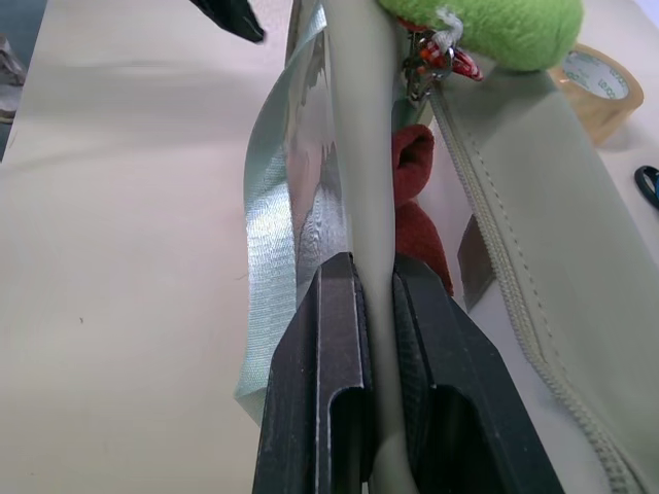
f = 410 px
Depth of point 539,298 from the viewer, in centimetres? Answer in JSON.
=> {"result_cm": 8.6}
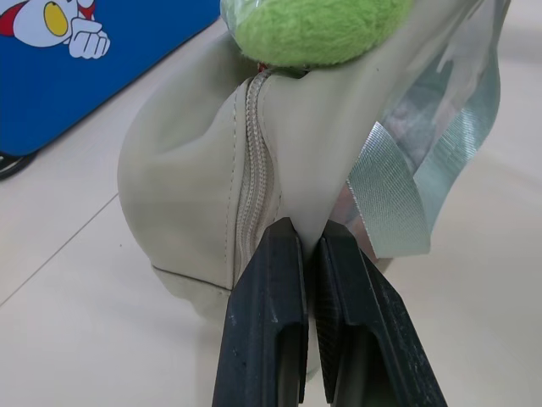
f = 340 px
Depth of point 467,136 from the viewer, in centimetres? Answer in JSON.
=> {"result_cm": 18.7}
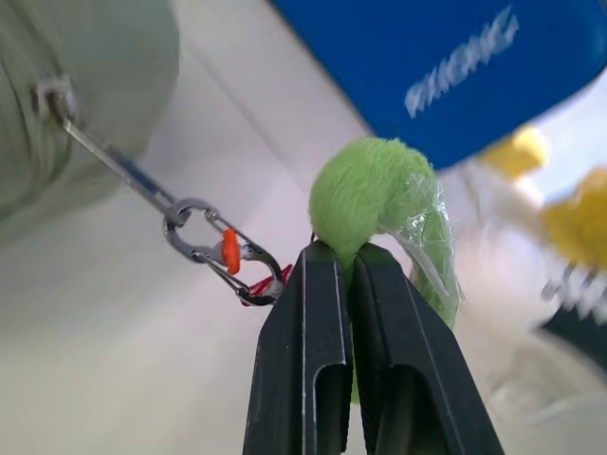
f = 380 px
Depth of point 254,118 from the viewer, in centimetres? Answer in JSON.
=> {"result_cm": 28.9}
